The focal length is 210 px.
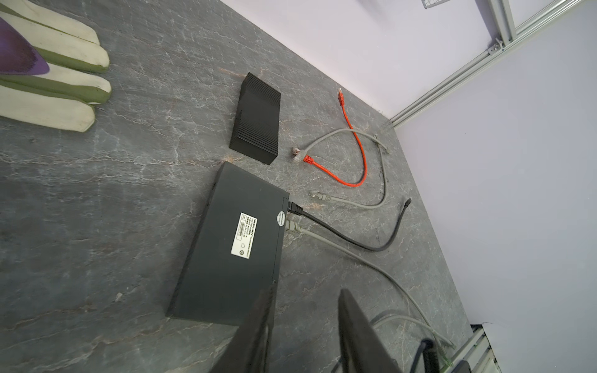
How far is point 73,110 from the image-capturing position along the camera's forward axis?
0.641ft

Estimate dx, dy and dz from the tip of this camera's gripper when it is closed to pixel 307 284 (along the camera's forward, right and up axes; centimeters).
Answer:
(20.3, 0.8, -8.3)

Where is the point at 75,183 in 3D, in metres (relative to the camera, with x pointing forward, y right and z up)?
(0.186, -0.201, 0.000)

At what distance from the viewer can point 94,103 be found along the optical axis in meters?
0.216

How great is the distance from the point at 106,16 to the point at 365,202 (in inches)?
20.04

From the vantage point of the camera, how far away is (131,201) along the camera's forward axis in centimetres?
20.7

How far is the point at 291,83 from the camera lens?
48.7 cm

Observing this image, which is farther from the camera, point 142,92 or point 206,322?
point 142,92

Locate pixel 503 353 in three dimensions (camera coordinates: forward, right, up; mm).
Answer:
(591, 567, -450)

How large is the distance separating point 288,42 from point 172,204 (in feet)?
1.630

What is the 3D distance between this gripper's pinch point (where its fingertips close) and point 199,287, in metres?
0.141

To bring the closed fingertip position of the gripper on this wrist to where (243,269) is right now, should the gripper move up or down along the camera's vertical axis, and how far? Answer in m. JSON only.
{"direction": "down", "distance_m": 0.035}

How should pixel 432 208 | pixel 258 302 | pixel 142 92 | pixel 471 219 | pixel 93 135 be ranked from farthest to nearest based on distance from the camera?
1. pixel 432 208
2. pixel 471 219
3. pixel 142 92
4. pixel 93 135
5. pixel 258 302

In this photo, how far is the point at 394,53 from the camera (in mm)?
649

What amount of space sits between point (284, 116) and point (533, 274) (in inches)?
30.20

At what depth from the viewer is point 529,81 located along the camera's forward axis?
624 millimetres

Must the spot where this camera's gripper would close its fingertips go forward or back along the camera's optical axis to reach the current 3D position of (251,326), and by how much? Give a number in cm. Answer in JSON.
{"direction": "back", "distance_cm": 2.3}

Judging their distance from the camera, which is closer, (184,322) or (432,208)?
(184,322)

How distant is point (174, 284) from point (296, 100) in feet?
1.289

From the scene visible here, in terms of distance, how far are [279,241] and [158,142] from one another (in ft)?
0.596

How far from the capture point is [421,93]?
819 millimetres

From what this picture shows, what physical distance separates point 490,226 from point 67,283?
903mm

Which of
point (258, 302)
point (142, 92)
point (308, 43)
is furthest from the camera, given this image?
point (308, 43)

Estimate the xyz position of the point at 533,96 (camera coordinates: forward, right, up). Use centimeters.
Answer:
(61.6, 67.9, 23.9)

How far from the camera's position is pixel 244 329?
70mm

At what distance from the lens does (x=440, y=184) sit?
76.4 centimetres
